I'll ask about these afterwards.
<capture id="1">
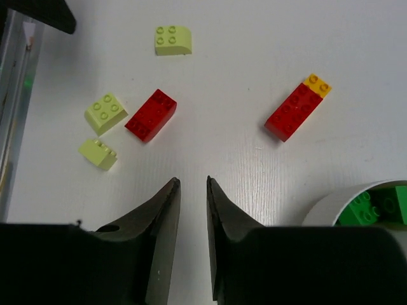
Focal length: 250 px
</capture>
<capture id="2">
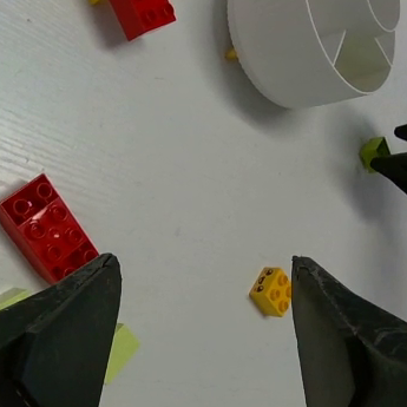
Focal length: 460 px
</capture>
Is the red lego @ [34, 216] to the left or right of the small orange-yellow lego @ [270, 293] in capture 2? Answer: left
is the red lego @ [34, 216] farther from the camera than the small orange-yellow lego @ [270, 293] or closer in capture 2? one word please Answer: closer
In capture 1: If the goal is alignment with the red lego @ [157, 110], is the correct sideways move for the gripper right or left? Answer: left
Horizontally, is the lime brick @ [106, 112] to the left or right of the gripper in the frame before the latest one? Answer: left
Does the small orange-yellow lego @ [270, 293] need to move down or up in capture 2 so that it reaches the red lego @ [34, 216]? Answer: up
